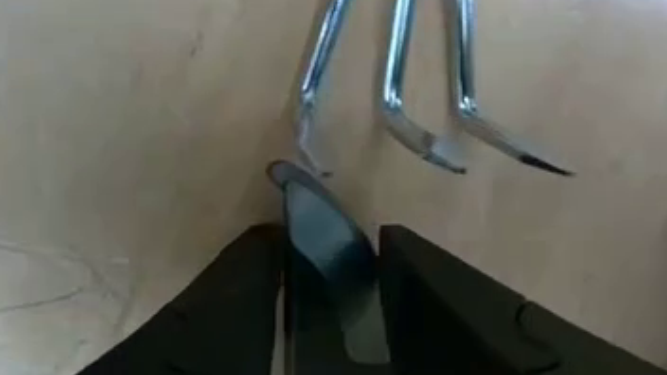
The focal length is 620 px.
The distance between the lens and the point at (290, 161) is 0.10 m.
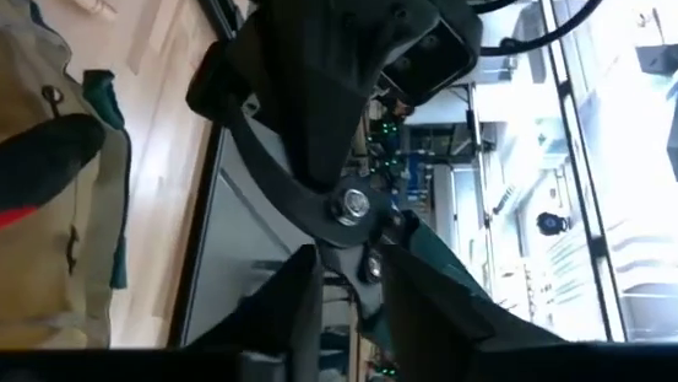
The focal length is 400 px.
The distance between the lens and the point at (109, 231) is 0.21 m.
